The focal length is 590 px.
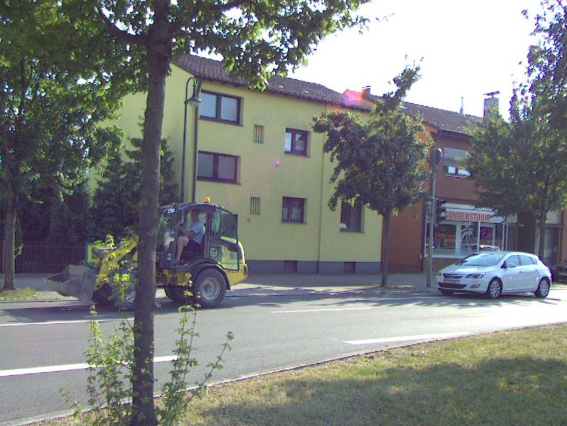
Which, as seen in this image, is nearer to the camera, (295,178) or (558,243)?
(295,178)

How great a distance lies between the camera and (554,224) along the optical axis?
1521 inches

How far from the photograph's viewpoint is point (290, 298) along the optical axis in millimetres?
15024

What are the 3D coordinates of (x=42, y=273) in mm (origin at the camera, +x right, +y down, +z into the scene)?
(-7532, 1798, 17391)

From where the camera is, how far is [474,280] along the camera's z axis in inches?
774

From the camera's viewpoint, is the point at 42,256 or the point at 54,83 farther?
the point at 42,256

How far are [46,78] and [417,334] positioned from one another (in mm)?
7926

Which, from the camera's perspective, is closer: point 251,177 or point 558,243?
point 251,177

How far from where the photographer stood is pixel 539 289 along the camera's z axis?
21642 millimetres

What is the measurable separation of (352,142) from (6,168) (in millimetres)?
11240

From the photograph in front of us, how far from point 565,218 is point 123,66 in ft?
132

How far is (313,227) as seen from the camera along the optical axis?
26050mm

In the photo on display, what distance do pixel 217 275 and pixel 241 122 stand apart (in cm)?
1099

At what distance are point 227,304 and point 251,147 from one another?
37.7 ft

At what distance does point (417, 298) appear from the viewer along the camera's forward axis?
17.0m

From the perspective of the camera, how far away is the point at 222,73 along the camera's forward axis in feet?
11.1

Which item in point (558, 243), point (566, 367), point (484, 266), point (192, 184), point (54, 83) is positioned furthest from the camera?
point (558, 243)

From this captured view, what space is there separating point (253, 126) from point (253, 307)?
1220 centimetres

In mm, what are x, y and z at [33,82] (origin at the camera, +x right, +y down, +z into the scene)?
(-1577, -798, 3551)

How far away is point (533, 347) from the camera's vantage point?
869cm

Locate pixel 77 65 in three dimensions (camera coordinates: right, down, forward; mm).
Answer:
(-1073, -747, 2977)

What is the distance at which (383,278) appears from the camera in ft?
78.2

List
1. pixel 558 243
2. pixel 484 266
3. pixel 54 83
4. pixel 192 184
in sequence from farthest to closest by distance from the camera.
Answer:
pixel 558 243
pixel 192 184
pixel 484 266
pixel 54 83
